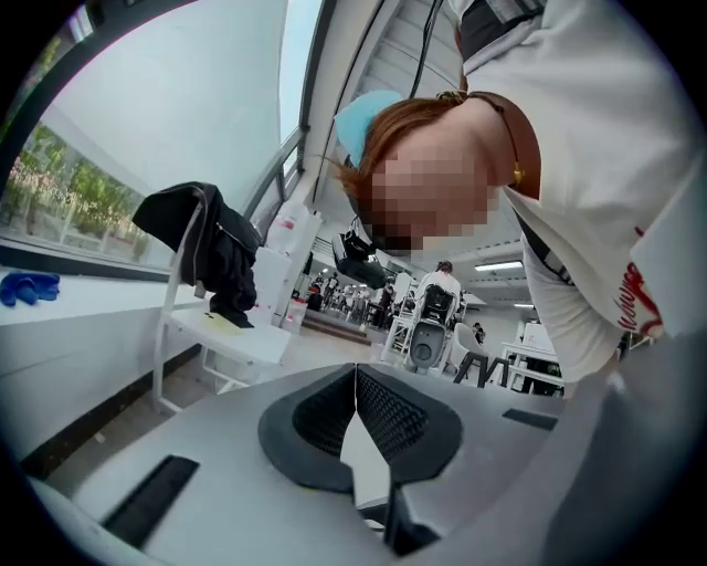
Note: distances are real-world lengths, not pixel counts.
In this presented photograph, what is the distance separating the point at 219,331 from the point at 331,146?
2846 millimetres

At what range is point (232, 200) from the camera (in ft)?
4.019

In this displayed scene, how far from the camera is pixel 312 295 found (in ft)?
14.230

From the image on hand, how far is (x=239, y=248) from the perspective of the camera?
24.16 inches

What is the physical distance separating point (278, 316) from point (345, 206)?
3.178 meters

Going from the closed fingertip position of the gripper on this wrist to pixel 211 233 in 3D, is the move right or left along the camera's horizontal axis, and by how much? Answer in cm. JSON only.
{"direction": "left", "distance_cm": 50.4}

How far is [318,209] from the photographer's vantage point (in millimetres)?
4665

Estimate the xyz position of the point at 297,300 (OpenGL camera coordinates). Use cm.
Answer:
(-95.0, -30.6, -266.4)

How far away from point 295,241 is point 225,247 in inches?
35.71

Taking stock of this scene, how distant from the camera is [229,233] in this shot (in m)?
0.535

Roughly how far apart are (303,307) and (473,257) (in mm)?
4077

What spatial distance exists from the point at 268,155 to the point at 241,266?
1.567 m

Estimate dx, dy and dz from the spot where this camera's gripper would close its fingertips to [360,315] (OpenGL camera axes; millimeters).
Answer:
(190, -1108, -5489)

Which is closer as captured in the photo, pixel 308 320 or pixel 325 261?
pixel 308 320

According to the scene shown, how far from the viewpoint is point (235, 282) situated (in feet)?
1.976

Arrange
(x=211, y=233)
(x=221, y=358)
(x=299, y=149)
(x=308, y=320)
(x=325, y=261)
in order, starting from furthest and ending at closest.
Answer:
(x=325, y=261) → (x=308, y=320) → (x=299, y=149) → (x=221, y=358) → (x=211, y=233)

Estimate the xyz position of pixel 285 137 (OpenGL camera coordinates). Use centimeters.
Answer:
(-85.0, 177.1, -157.0)

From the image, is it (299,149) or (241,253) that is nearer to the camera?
(241,253)

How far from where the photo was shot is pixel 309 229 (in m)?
2.679

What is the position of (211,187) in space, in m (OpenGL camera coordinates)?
(-0.477, 0.314, -0.406)

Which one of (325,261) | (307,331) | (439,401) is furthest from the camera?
(325,261)

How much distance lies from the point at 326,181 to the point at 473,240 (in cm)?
358.7

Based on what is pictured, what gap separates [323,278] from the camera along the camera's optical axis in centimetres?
531.9

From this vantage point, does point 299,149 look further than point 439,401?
Yes

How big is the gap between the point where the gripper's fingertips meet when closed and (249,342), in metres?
0.546

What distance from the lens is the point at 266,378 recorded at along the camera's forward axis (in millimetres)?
420

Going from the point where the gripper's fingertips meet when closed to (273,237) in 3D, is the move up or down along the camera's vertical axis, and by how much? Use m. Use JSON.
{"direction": "up", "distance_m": 0.433}
